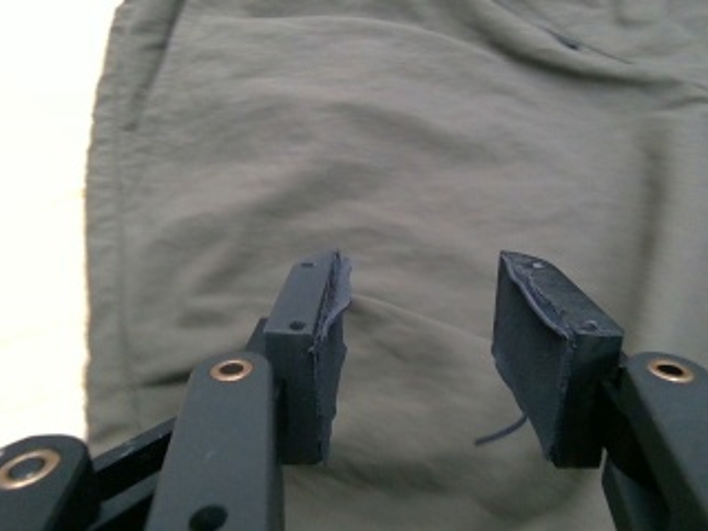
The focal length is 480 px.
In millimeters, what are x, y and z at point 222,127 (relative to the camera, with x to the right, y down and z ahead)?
(-57, -60, 211)

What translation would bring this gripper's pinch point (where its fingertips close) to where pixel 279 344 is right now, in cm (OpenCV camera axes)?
(-2.7, 0.4, -3.8)

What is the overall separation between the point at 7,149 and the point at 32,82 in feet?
0.150

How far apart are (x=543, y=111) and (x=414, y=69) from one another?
0.067 metres

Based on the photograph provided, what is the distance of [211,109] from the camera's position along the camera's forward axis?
219 millimetres

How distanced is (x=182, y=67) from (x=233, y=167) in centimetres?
7.7

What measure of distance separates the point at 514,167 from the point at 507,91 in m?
0.053

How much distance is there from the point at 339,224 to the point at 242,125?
0.069m

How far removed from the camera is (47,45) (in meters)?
0.255

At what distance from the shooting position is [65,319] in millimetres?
167

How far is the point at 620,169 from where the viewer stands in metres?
0.202

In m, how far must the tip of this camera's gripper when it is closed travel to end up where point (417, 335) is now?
0.043

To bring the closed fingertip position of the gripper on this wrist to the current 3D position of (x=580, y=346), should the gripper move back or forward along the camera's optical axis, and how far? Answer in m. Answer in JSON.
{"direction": "back", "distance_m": 0.046}

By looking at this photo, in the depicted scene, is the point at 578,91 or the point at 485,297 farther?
the point at 578,91

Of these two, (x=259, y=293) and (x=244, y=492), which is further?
(x=259, y=293)

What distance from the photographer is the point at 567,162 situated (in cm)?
20.5

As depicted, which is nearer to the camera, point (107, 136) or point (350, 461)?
point (350, 461)

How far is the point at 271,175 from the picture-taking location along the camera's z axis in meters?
0.195

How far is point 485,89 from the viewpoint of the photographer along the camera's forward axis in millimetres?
233

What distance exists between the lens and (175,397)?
0.493 feet

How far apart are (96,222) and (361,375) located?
12.0 centimetres

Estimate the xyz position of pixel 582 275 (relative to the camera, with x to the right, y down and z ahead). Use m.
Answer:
(0.084, 0.004, 0.172)

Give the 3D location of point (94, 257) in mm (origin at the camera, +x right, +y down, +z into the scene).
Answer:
(-94, -3, 179)

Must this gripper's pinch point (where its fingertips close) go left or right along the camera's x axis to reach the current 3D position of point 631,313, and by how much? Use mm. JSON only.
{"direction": "right", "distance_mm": 81}

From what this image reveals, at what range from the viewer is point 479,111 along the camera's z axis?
223 millimetres

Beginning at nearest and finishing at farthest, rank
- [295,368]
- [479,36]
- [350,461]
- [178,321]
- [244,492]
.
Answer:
1. [244,492]
2. [295,368]
3. [350,461]
4. [178,321]
5. [479,36]

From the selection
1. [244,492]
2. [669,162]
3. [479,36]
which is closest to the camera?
[244,492]
